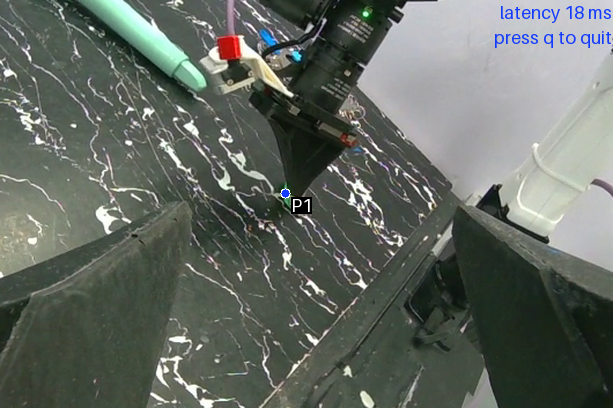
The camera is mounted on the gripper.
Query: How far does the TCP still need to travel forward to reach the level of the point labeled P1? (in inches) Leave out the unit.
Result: 8.6
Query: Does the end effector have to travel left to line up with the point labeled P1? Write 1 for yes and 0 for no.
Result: 1
